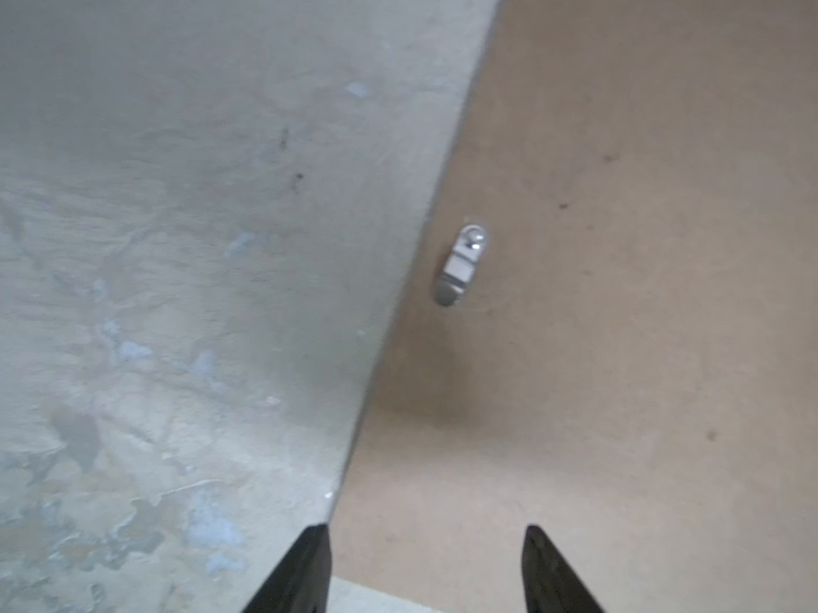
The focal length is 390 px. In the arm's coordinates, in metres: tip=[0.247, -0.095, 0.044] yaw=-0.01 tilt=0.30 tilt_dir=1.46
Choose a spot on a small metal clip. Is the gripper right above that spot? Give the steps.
Small metal clip: pixel (457, 275)
Going straight down, the gripper lands at: (416, 473)
Offset right in the image ~ 0.012 m
Offset up in the image ~ 0.061 m
Image right, in the arm's axes = (cos(yaw), sin(yaw)) = (cos(-0.01), sin(-0.01)) = (1.000, -0.010)
Image up, in the arm's axes = (-sin(yaw), cos(yaw)) = (0.010, 1.000)
Move = offset right * image right + offset up * image up = 0.012 * (1.000, -0.010) + 0.061 * (0.010, 1.000) = (0.013, 0.061) m
Goal = tip + move = (0.247, -0.095) + (0.013, 0.061) = (0.260, -0.034) m
Length of the move = sqrt(0.013**2 + 0.061**2) = 0.062 m
Lined up (within 0.02 m)? 0.062 >= 0.02, so no
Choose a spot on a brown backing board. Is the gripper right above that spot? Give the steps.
Brown backing board: pixel (703, 380)
Going straight down, the gripper lands at: (416, 473)
Offset right in the image ~ 0.092 m
Offset up in the image ~ 0.030 m
Image right, in the arm's axes = (cos(yaw), sin(yaw)) = (cos(-0.01), sin(-0.01)) = (1.000, -0.010)
Image up, in the arm's axes = (-sin(yaw), cos(yaw)) = (0.010, 1.000)
Move = offset right * image right + offset up * image up = 0.092 * (1.000, -0.010) + 0.030 * (0.010, 1.000) = (0.092, 0.029) m
Goal = tip + move = (0.247, -0.095) + (0.092, 0.029) = (0.339, -0.066) m
Length of the move = sqrt(0.092**2 + 0.029**2) = 0.096 m
Lined up (within 0.02 m)? 0.096 >= 0.02, so no
